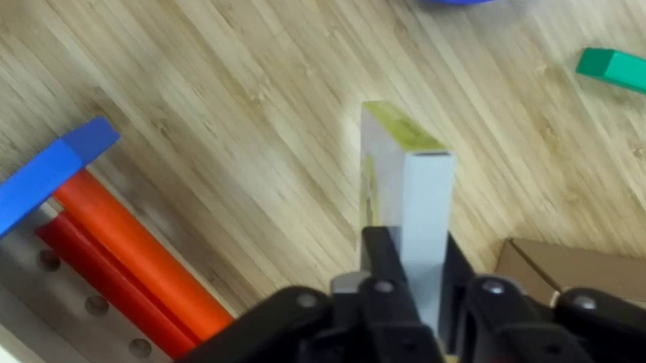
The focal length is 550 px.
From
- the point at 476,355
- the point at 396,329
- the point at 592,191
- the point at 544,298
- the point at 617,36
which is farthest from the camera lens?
the point at 592,191

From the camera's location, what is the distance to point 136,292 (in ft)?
1.082

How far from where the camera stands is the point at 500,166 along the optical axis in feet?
1.098

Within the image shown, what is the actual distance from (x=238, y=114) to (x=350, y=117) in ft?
0.213

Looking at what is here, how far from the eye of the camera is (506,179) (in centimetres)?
33.7

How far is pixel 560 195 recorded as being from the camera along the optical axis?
1.125 ft

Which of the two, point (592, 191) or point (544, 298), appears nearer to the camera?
point (544, 298)

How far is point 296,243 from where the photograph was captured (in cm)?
34.1

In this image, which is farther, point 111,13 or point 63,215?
point 63,215

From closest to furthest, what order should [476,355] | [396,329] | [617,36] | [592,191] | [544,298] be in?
[396,329]
[476,355]
[544,298]
[617,36]
[592,191]

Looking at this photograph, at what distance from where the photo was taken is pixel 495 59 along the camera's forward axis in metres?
0.315

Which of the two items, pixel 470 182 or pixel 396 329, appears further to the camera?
pixel 470 182

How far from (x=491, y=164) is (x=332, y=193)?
98 mm

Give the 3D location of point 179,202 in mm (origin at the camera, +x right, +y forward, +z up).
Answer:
(-87, 328, -13)

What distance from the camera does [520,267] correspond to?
0.320m

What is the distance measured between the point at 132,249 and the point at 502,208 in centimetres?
22.1

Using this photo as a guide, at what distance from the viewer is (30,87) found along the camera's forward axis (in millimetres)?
301

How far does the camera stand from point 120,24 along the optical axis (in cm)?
29.4

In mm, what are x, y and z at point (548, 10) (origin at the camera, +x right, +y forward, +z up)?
(125, 308, 95)

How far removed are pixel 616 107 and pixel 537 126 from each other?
47 millimetres

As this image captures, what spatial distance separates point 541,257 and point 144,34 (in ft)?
0.849

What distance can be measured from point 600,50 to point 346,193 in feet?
0.525

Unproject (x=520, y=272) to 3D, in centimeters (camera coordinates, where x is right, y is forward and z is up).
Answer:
(11.5, 31.9, -5.4)
